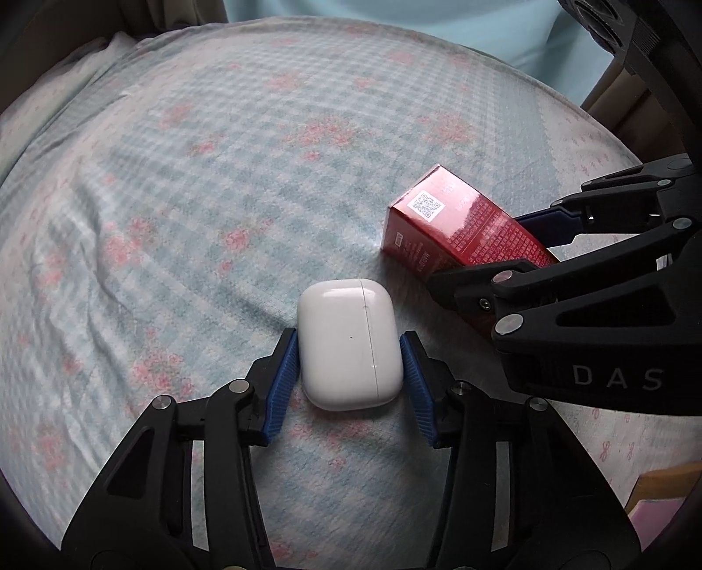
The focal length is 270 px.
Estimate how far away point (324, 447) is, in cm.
10.1
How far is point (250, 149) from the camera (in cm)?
17.1
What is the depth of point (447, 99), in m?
0.221
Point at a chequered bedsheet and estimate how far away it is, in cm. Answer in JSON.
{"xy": [219, 197], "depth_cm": 15.2}
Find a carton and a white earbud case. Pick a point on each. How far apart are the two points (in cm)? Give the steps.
Carton: pixel (438, 219), depth ≈ 11.2 cm
White earbud case: pixel (346, 350), depth ≈ 10.5 cm
Difference in the image plane ≈ 6.7 cm
Depth difference = 11.2 - 10.5 = 0.7 cm
Total distance = sqrt(difference in the image plane^2 + depth difference^2) = sqrt(6.7^2 + 0.7^2) = 6.7 cm
